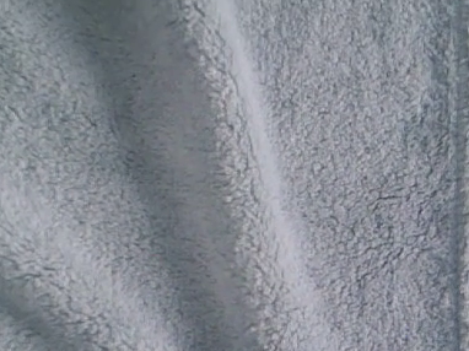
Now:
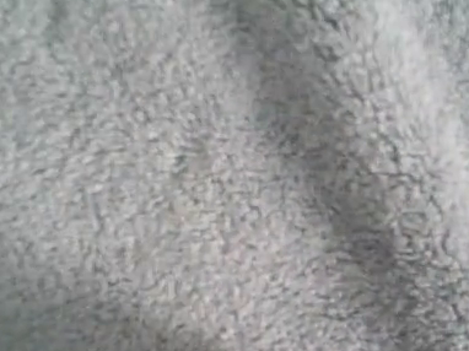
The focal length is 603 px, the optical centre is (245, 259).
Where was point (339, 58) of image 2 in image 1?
out of view
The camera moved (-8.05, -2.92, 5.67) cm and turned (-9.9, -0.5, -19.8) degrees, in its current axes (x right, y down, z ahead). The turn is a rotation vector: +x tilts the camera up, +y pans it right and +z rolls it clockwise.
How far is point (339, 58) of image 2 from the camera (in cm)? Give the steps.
Same point in image 1: out of view, so can't triangulate
Depth by eye ≈ 10.6 cm
